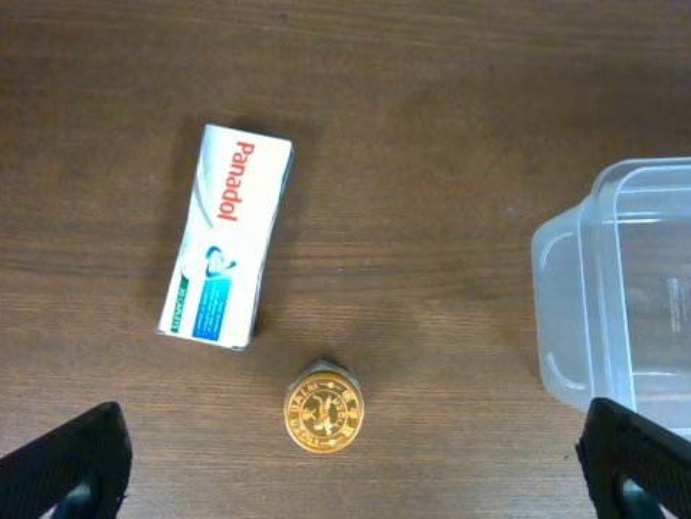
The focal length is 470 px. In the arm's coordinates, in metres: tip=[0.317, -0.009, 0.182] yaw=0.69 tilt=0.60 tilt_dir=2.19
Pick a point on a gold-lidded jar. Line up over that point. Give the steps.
Gold-lidded jar: pixel (324, 404)
Spot straight below the gripper: (341, 361)
Offset right in the image ≈ -0.009 m
Offset up in the image ≈ -0.017 m
Image right, in the arm's axes = (cos(yaw), sin(yaw)) = (cos(0.69), sin(0.69)) = (0.771, 0.637)
Image up, in the arm's axes = (-sin(yaw), cos(yaw)) = (-0.637, 0.771)
Move = offset right × image right + offset up × image up = -0.009 × (0.771, 0.637) + (-0.017) × (-0.637, 0.771) = (0.004, -0.019) m
Target = tip + move = (0.317, -0.009) + (0.004, -0.019) = (0.321, -0.028) m
Distance to move = √(0.004² + (-0.019)²) = 0.019 m
Already lined up (within 0.02 m)? 0.019 < 0.02, so yes
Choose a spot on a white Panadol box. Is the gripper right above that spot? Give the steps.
White Panadol box: pixel (245, 159)
Spot straight below the gripper: (341, 361)
Offset right in the image ≈ -0.057 m
Offset up in the image ≈ 0.115 m
Image right, in the arm's axes = (cos(yaw), sin(yaw)) = (cos(0.69), sin(0.69)) = (0.771, 0.637)
Image up, in the arm's axes = (-sin(yaw), cos(yaw)) = (-0.637, 0.771)
Move = offset right × image right + offset up × image up = -0.057 × (0.771, 0.637) + 0.115 × (-0.637, 0.771) = (-0.117, 0.052) m
Target = tip + move = (0.317, -0.009) + (-0.117, 0.052) = (0.200, 0.043) m
Distance to move = √((-0.117)² + 0.052²) = 0.128 m
Lined up (within 0.02 m)? 0.128 ≥ 0.02, so no
